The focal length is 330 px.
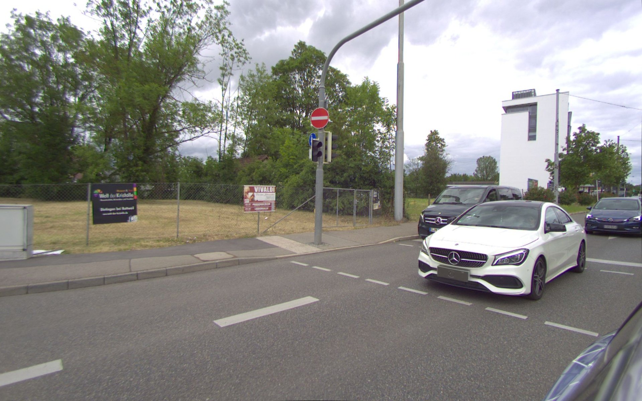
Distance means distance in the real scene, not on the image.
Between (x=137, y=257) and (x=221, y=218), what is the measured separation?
23.0 ft

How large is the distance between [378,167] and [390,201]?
1.72m

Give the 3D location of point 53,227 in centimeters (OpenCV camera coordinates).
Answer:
(-866, 98, 1092)

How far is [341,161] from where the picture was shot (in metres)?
16.2

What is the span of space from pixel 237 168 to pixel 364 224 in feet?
43.5

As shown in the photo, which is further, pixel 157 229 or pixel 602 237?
pixel 602 237

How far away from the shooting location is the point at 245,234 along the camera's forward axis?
10374 millimetres

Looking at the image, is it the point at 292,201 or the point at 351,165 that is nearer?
the point at 351,165

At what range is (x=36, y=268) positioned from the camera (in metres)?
6.13

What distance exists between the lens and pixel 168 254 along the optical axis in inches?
293

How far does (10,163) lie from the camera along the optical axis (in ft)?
101

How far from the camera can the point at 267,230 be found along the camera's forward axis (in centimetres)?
1128

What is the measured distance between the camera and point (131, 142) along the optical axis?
22.6 metres

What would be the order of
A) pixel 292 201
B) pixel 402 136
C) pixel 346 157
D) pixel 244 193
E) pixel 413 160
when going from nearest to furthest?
pixel 244 193 < pixel 402 136 < pixel 346 157 < pixel 292 201 < pixel 413 160

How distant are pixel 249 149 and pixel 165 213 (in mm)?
15998

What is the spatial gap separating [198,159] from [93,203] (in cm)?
2586

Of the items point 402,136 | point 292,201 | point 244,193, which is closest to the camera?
point 244,193

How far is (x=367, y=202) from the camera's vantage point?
1712 centimetres

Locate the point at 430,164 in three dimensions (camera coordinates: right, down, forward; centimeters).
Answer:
(2354, -634, 6854)

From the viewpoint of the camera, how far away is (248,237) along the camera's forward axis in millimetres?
10048

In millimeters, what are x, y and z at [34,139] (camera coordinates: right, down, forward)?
(-23760, -4662, 27965)

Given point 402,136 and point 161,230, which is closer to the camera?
point 161,230

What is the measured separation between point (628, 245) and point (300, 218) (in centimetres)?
1148
